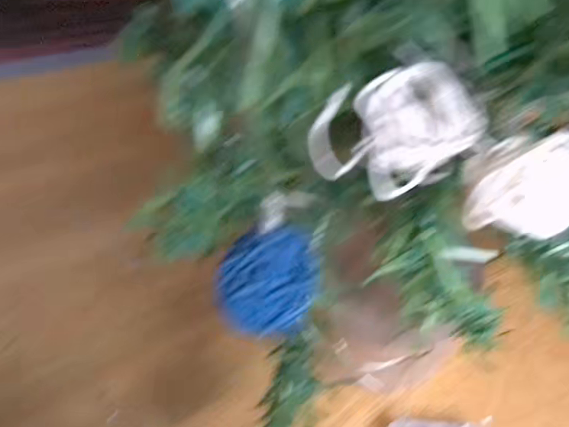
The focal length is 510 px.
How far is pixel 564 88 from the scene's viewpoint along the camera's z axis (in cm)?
11.5

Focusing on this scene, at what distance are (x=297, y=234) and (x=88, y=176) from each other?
241 mm

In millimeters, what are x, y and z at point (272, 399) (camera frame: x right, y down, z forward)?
(-2, 68, 211)

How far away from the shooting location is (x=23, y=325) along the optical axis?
0.309 metres

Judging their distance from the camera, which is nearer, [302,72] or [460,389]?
[302,72]

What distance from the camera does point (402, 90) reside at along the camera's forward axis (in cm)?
13.0

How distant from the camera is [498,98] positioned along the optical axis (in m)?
0.125

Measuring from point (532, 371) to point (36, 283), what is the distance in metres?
0.288

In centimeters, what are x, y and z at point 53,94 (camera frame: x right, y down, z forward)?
(-14.3, -7.4, 40.7)

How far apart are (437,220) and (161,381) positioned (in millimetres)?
184

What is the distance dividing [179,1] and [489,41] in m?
0.068

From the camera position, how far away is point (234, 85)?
0.131m

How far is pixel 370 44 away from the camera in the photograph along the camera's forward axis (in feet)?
0.402

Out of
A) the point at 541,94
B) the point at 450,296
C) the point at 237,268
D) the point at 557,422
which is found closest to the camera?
the point at 541,94

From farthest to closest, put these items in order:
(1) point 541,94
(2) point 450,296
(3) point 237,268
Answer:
(2) point 450,296
(3) point 237,268
(1) point 541,94

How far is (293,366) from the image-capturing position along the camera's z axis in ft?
0.682

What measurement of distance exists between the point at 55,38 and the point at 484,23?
1.307 ft

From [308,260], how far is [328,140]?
3.6cm

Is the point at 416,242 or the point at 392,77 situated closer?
the point at 392,77

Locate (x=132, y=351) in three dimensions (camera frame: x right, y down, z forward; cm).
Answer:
(-7.2, 6.7, 30.3)

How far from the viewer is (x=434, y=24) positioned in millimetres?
113

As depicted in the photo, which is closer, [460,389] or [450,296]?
[450,296]

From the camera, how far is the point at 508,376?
304 millimetres
